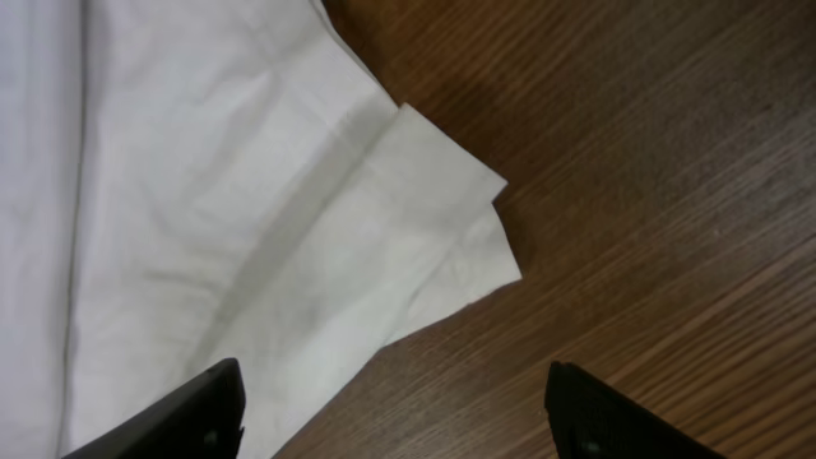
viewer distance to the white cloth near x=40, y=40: 172 mm
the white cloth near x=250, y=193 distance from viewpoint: 179 mm
